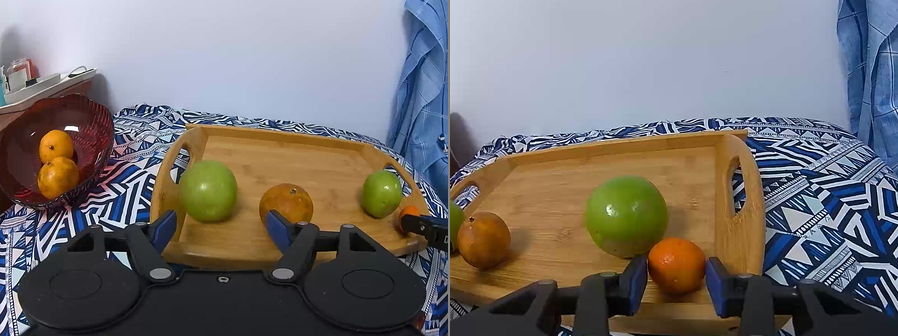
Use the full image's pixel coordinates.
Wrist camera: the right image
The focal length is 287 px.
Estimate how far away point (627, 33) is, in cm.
47.6
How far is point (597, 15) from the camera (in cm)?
45.8
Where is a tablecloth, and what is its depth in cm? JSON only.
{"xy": [851, 224], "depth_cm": 22.5}
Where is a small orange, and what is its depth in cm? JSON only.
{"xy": [677, 264], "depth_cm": 13.9}
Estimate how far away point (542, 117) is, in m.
0.586
